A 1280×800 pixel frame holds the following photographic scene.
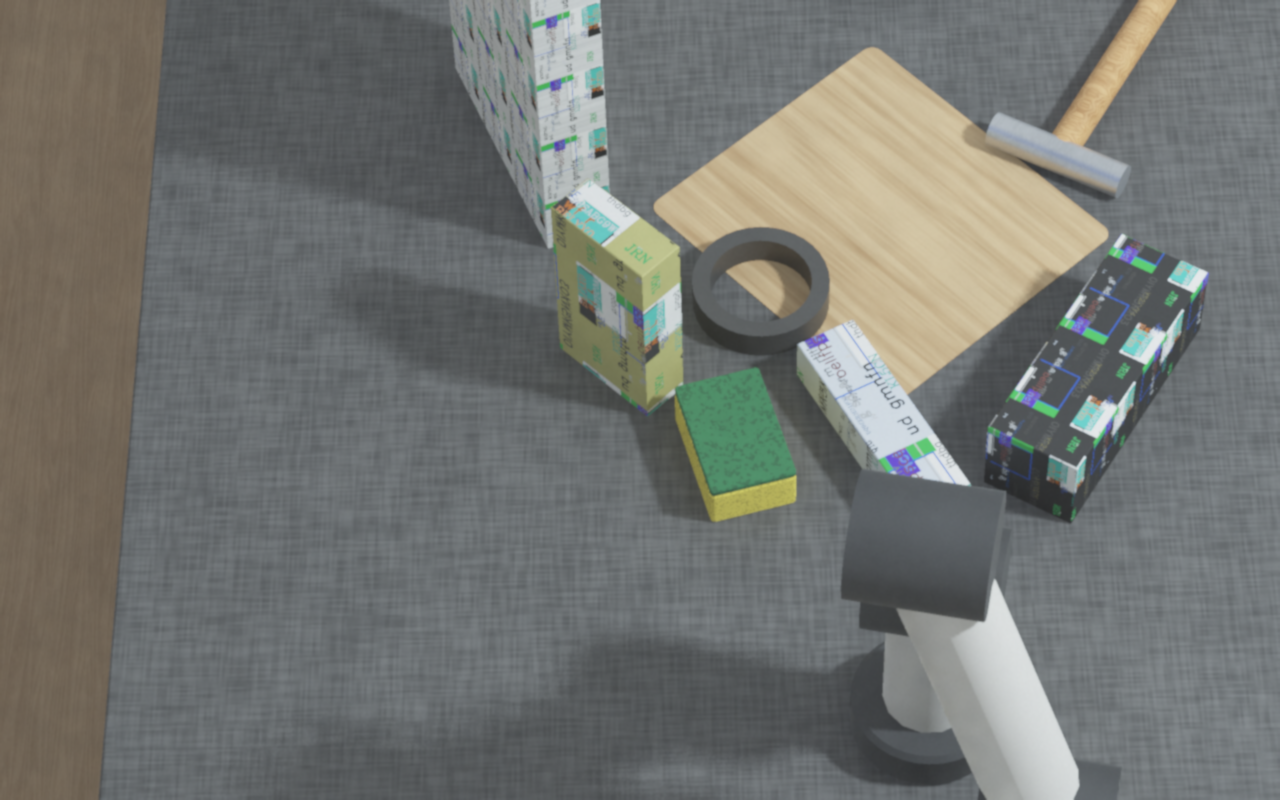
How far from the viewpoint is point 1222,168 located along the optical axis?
2991mm

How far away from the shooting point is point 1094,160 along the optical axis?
2964 mm

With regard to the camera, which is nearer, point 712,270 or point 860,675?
point 860,675

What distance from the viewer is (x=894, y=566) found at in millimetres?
2357

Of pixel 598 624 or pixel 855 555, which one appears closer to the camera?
pixel 855 555

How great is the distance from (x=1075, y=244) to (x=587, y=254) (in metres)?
0.41

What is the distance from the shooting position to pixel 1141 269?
2.85m

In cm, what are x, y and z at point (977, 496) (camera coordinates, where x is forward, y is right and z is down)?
(236.9, 20.4, 5.8)

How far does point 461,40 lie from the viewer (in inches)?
118.53

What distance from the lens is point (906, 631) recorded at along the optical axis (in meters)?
2.55

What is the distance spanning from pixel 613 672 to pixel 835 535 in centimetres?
19.4

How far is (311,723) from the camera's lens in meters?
2.72

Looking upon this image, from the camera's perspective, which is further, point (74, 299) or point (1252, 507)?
point (74, 299)

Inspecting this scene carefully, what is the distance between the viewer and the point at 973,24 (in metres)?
3.08

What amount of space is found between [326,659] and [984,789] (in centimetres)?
50.3

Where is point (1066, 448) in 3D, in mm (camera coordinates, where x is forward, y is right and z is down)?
(2758, 300, 34)

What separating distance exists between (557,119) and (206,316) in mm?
312
